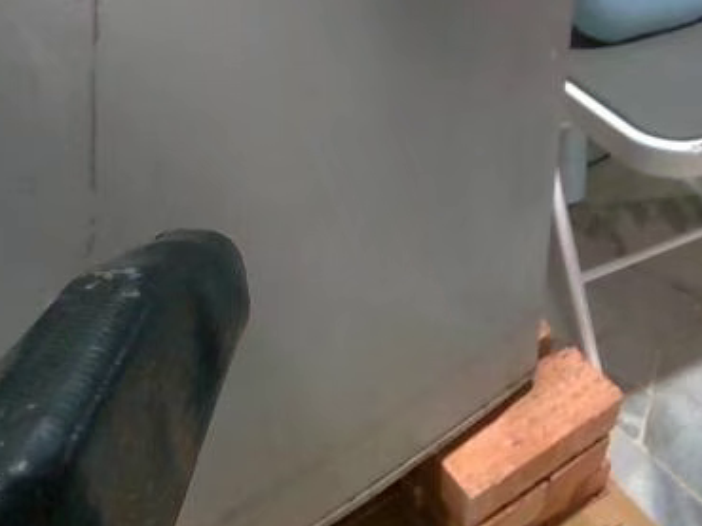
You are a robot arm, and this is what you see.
(1) How far apart are the spot at (x=148, y=54) and the spot at (x=488, y=150) in real space, point to point? A rough figure will do.
Solution: 27 centimeters
(2) How far apart are the spot at (x=112, y=318) and the spot at (x=270, y=97) in real space, point to point? A rough figure will do.
Solution: 35 centimeters
(3) How far apart are the spot at (x=534, y=306) and the spot at (x=101, y=397) in real space, point to point? A rough figure will do.
Solution: 69 centimeters
(4) Estimate depth: the spot at (x=112, y=318). A rough figure will do.
Solution: 7 centimeters
(5) Tell me which of the spot at (x=534, y=306) and the spot at (x=488, y=150) sits nearer to the lens.
Solution: the spot at (x=488, y=150)
(6) Range to the spot at (x=378, y=405)? A rough figure will do.
Solution: 65 centimeters
(7) what is distance of the spot at (x=148, y=54) to the camera
A rough figure will do.
Solution: 36 centimeters
(8) From the camera, how far is the spot at (x=101, y=397)? A rough figure will do.
Solution: 7 centimeters
